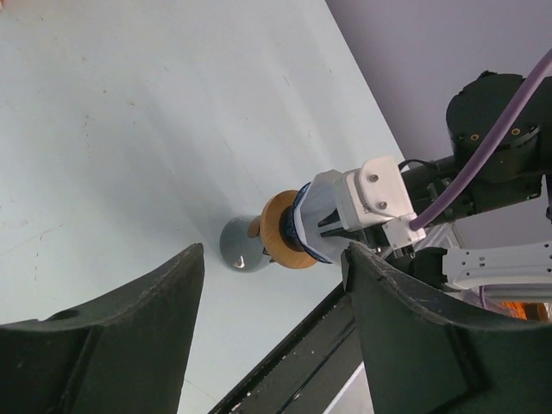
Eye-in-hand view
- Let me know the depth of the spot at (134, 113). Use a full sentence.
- Seen from the camera, the spot at (134, 113) lies at a depth of 48.4 centimeters.
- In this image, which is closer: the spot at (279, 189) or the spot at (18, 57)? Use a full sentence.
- For the spot at (279, 189) versus the spot at (18, 57), closer to the camera is the spot at (18, 57).
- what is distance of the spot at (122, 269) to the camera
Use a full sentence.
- The depth of the spot at (122, 269) is 43.3 centimeters.
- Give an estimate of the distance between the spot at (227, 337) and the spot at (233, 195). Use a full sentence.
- The spot at (227, 337) and the spot at (233, 195) are 21.8 centimeters apart.
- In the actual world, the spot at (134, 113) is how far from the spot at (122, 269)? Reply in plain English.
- Straight-line distance, the spot at (134, 113) to the spot at (122, 269): 22.2 centimeters.
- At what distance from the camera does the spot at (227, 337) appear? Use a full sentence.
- The range from the camera to the spot at (227, 337) is 49.2 centimeters.
